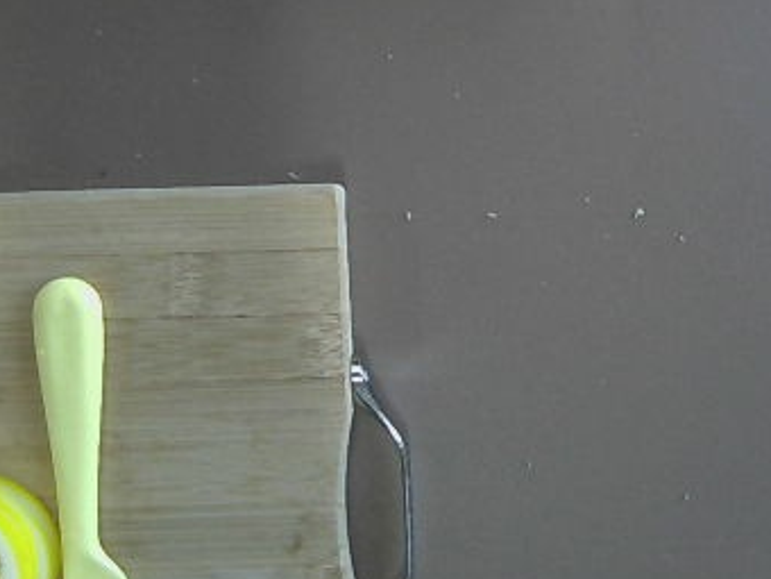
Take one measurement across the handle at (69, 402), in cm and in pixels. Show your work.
Real size ≈ 9.3 cm
Endpoints: (69, 278), (69, 543)
Size in pixels = 543 - 278 = 265 px
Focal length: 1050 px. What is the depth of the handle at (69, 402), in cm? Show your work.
Depth = focal length × real size / size in pixels = 1050 × 9.3 / 265 = 36.8 cm
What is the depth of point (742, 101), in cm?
36.4
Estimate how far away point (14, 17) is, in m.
0.357
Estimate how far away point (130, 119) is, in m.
0.362
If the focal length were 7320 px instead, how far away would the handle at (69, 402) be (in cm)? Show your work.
Depth = focal length × real size / size in pixels = 7320 × 9.3 / 265 = 256.9 cm
